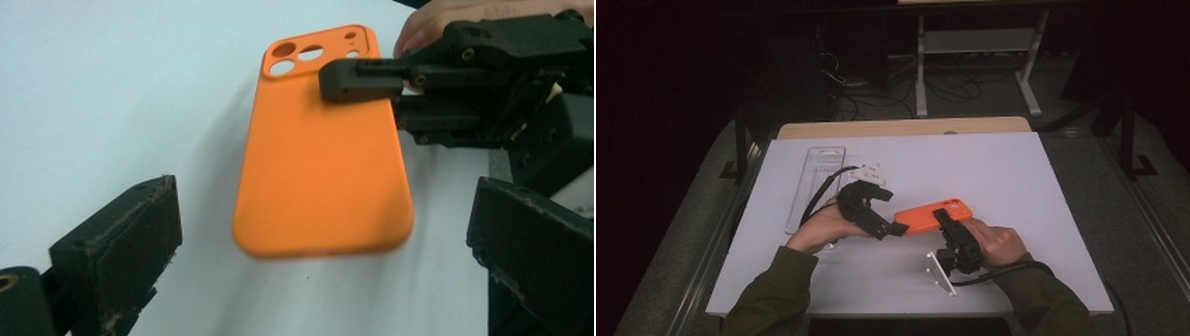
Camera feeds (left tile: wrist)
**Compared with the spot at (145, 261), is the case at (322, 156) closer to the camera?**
no

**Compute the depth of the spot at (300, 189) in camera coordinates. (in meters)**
0.129 meters

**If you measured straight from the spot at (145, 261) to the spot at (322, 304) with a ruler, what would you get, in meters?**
0.154 meters

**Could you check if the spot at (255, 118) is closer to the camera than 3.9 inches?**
no

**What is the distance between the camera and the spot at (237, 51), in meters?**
0.313 meters

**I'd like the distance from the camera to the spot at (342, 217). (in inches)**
4.6 inches

